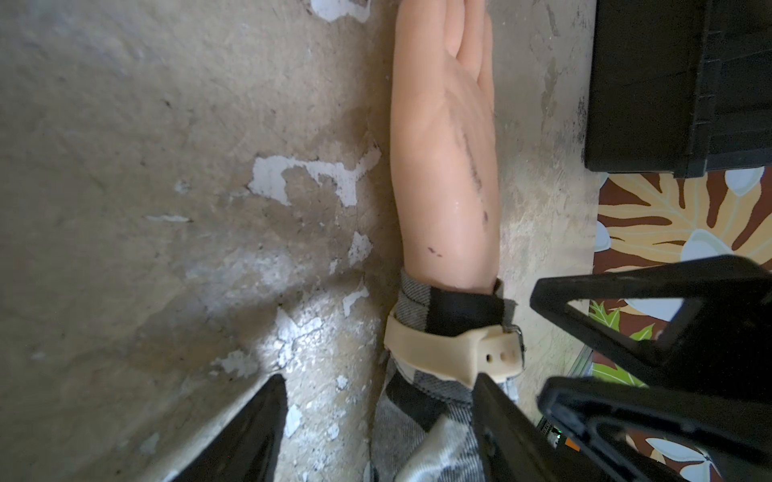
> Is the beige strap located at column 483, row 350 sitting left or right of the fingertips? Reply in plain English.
Relative to the end effector, the beige strap falls on the right.
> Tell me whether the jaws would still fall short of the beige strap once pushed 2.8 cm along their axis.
No
